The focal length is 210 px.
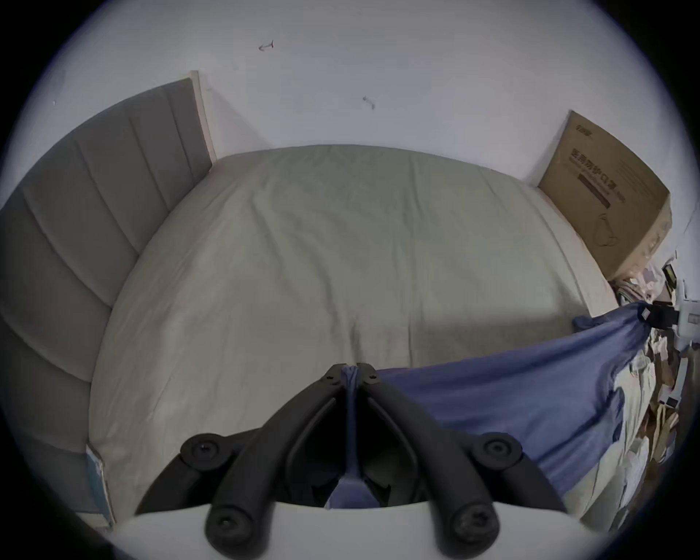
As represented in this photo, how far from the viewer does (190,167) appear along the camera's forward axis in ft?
1.545

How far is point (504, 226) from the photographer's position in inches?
16.52

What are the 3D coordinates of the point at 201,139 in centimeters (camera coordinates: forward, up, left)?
(49.0, 49.6, 52.2)

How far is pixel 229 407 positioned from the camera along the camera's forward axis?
19.1cm

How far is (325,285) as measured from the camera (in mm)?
299

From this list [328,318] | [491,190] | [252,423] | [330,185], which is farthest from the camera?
[491,190]

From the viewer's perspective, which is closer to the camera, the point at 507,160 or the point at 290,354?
the point at 290,354

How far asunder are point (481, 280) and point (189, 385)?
0.479m

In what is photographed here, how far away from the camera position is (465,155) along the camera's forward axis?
0.648 meters

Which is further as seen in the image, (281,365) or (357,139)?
(357,139)

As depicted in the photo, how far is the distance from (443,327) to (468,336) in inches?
1.60

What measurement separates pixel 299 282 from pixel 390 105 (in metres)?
0.668

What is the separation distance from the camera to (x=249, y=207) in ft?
1.386

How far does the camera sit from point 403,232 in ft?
1.232

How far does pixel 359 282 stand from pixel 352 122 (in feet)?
2.027

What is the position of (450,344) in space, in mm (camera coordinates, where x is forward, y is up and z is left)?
(249, -85, -134)

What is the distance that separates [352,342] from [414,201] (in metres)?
0.358

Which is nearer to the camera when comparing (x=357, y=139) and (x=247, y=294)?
(x=247, y=294)

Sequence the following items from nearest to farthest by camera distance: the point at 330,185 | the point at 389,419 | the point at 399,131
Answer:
the point at 389,419 → the point at 330,185 → the point at 399,131

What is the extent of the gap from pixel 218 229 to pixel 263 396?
13.76 inches

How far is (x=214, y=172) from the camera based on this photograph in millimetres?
592

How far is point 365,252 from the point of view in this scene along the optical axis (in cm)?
34.0

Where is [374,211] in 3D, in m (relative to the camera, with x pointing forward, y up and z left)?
(0.412, 0.145, -0.051)
